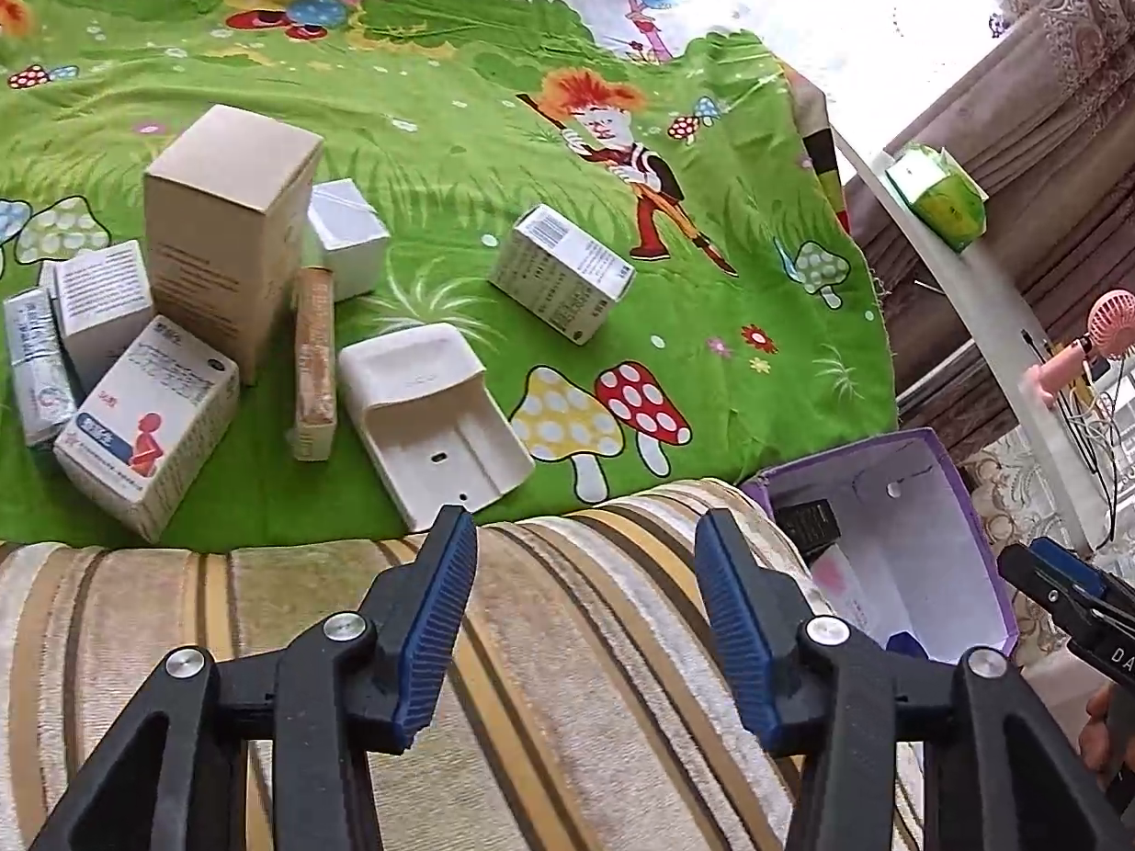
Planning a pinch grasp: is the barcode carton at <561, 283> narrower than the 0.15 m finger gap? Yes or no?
Yes.

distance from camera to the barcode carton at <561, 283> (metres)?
0.301 m.

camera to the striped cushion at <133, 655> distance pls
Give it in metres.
0.092 m.

